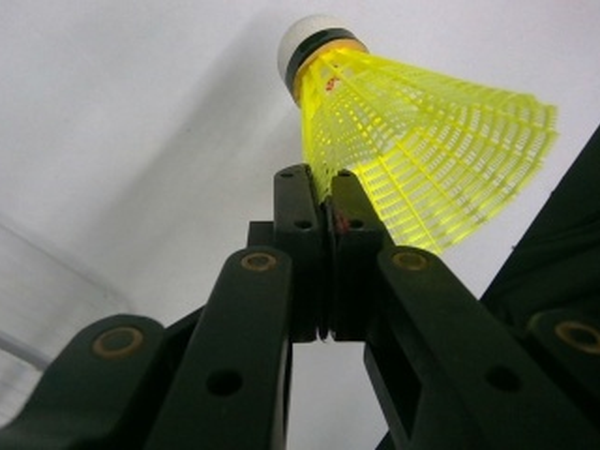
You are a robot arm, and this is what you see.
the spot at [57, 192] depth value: 152mm
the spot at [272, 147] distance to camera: 174mm
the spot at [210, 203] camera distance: 169mm
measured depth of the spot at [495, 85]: 203mm
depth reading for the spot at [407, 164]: 132mm
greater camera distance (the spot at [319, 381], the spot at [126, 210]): the spot at [319, 381]
